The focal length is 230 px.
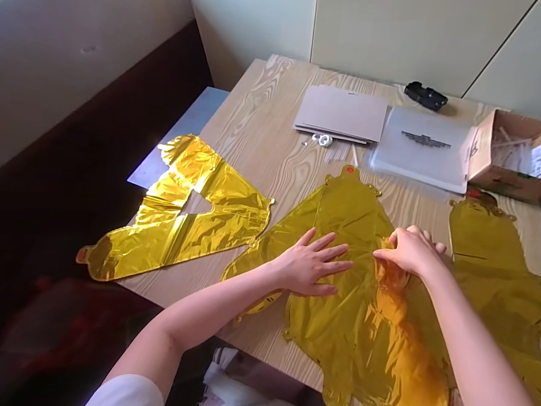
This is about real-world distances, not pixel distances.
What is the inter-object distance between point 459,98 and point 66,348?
158.3cm

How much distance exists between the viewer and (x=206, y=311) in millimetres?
360

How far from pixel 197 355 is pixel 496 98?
1.183 metres

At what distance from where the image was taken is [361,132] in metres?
0.611

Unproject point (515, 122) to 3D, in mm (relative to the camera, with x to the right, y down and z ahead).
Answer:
(553, -182, 528)

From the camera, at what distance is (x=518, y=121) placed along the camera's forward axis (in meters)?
0.526

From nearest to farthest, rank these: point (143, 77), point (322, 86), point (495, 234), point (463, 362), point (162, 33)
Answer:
point (463, 362), point (495, 234), point (322, 86), point (143, 77), point (162, 33)

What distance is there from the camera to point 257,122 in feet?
2.154

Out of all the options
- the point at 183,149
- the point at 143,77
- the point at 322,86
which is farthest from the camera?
the point at 143,77

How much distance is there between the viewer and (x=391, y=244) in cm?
46.6

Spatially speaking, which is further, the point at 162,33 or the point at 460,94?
the point at 162,33

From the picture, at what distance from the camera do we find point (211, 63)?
104.1cm

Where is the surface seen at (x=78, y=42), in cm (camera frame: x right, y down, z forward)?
(-57.2, -47.6, 69.4)

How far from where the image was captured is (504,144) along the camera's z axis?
555mm

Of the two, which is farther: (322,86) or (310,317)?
(322,86)

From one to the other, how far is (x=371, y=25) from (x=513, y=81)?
0.416 meters

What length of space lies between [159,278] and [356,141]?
555 mm

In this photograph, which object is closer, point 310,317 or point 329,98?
point 310,317

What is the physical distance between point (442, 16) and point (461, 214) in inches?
18.84

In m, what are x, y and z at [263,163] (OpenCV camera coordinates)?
(-0.018, -0.098, 0.581)

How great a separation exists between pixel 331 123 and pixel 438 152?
0.270m

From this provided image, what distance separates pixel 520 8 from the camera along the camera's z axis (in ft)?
1.657

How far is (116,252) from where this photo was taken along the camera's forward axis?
1.584ft
